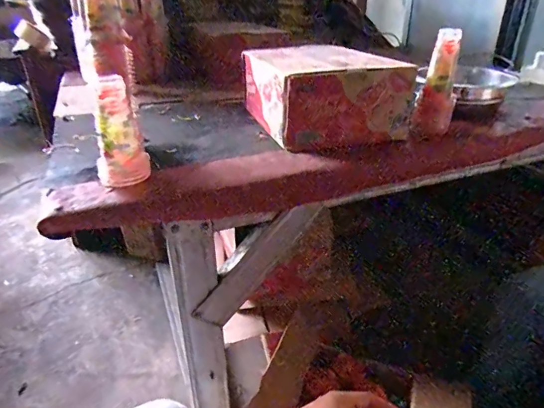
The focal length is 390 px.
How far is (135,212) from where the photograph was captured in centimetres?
56.1

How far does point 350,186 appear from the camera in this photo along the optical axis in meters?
0.709

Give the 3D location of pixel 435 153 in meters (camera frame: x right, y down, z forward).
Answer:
(0.316, -0.097, 0.765)

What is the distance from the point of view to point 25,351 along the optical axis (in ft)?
3.785

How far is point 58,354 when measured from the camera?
1132 millimetres

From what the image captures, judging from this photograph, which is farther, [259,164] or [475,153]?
[475,153]

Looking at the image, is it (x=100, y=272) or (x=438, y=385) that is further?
(x=100, y=272)

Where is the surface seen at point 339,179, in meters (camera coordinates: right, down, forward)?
(0.117, -0.043, 0.691)

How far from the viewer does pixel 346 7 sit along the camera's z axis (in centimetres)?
174.0

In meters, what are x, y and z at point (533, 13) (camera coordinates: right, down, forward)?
(0.826, -0.603, 1.246)

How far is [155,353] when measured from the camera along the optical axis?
1.133 metres

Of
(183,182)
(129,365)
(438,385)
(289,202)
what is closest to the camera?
(183,182)

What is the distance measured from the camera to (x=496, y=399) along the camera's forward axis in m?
0.846

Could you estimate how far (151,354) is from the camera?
1133 mm

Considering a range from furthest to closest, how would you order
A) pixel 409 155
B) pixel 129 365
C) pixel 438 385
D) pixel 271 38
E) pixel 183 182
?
1. pixel 271 38
2. pixel 129 365
3. pixel 438 385
4. pixel 409 155
5. pixel 183 182

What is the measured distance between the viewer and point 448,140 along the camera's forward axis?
76.2 centimetres

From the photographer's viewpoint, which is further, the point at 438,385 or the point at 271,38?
the point at 271,38

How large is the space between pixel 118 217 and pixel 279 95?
32.2 centimetres

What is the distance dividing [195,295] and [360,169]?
0.370 m

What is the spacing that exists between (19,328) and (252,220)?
0.990 m

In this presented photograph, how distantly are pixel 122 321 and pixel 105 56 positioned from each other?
87.3 cm

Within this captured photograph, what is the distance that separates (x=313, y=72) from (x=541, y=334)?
0.740 meters

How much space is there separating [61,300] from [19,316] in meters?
0.126
